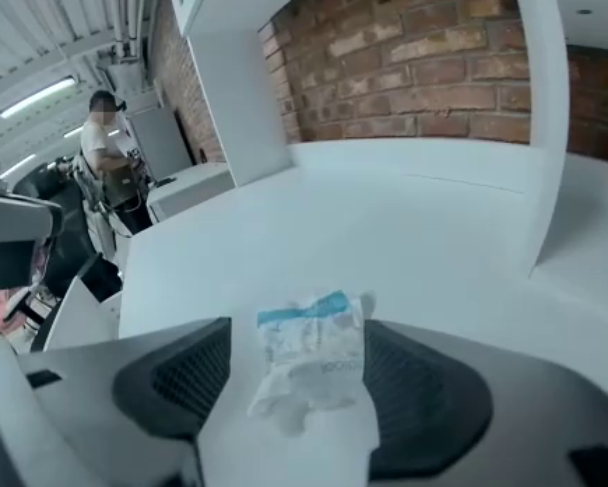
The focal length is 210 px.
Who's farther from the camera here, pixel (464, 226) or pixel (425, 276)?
pixel (464, 226)

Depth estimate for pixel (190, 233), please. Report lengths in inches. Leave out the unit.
16.8

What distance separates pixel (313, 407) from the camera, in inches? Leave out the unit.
4.8

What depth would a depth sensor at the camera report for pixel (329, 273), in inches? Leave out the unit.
9.3

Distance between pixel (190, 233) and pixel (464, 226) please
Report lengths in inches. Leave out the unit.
19.5

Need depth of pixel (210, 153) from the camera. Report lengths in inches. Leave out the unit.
66.8

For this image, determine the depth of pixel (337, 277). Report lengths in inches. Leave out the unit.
9.0

